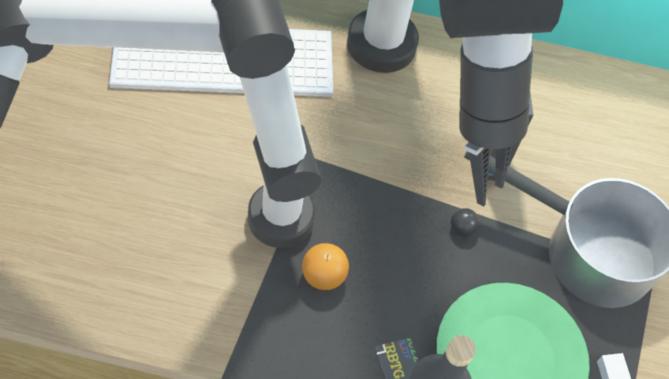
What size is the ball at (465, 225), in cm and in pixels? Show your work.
Actual size ≈ 4.1 cm
Edges: (465, 208), (465, 235)
Size in pixels = 235 − 208 = 27 px
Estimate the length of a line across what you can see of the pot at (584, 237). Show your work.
Actual size ≈ 17.3 cm
Edges: (578, 298), (591, 181)
Size in pixels = √((591 − 578)² + (298 − 181)²) = 118 px
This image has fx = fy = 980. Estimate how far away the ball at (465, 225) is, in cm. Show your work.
Distance = focal length × actual size ÷ size in pixels = 980 × 4.1 ÷ 27 = 148.8 cm
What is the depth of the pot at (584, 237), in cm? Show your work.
Distance = focal length × actual size ÷ size in pixels = 980 × 17.3 ÷ 118 = 143.7 cm
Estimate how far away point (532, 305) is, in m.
1.428
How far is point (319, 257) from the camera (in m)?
1.378
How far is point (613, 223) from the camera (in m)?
1.523
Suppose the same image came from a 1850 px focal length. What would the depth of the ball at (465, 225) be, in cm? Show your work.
Distance = focal length × actual size ÷ size in pixels = 1850 × 4.1 ÷ 27 = 280.9 cm
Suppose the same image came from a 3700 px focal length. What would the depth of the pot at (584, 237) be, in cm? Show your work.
Distance = focal length × actual size ÷ size in pixels = 3700 × 17.3 ÷ 118 = 542.5 cm
